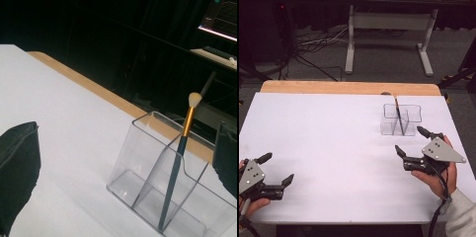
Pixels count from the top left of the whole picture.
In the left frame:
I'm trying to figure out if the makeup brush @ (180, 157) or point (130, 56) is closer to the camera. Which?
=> The makeup brush @ (180, 157).
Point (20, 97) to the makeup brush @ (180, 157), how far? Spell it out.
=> Thirty-two centimetres.
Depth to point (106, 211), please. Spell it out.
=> Twenty-five centimetres.
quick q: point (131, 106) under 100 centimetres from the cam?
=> Yes.
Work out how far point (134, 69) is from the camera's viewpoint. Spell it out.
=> One hundred sixty centimetres.
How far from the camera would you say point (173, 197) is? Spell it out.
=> Twenty-two centimetres.
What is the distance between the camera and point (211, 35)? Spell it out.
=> One hundred fifty centimetres.
